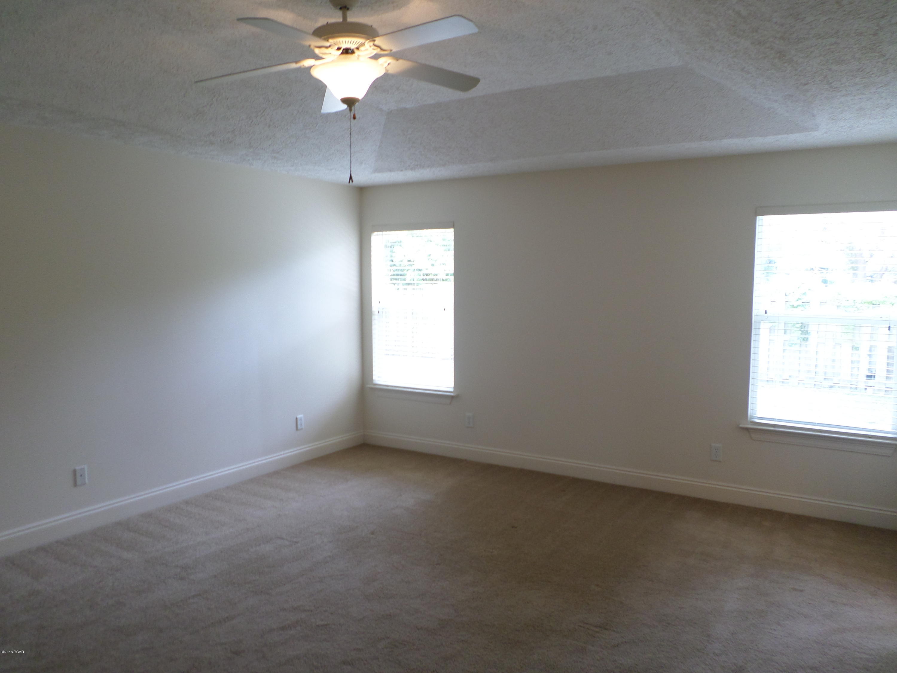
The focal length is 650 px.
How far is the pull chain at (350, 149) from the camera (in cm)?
269.0
